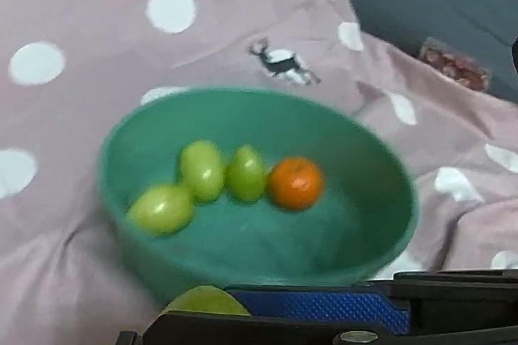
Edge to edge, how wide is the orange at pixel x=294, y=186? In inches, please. 1.8 in.
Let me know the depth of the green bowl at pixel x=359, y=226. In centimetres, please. 31.5 cm.
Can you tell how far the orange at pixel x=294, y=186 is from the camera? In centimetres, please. 32.5 cm.
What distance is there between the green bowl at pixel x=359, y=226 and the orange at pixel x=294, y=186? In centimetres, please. 6.0 cm.
